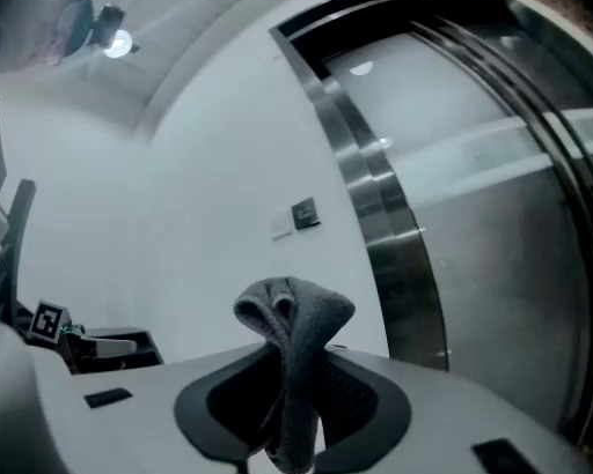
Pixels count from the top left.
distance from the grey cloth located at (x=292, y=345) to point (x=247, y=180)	29.6 in
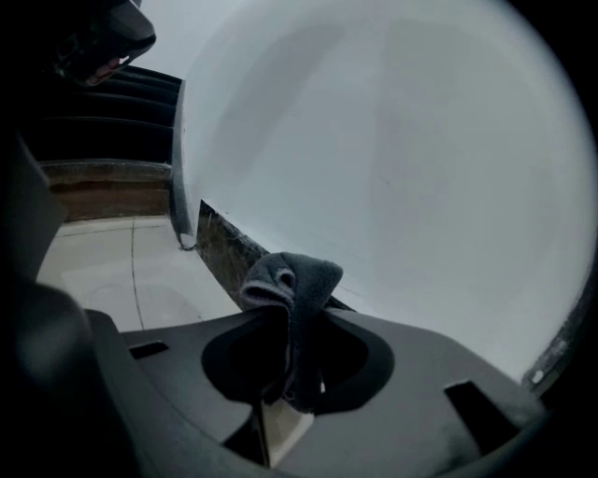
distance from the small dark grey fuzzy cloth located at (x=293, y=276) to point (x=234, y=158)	8.3 in
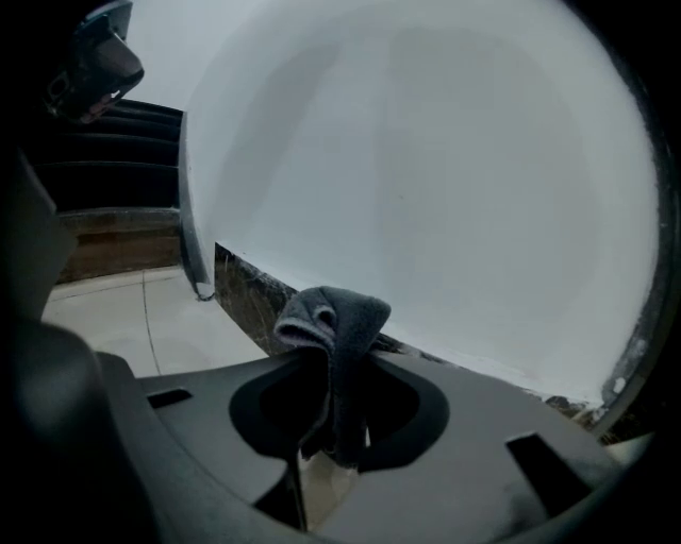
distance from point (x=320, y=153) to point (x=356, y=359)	7.4 in
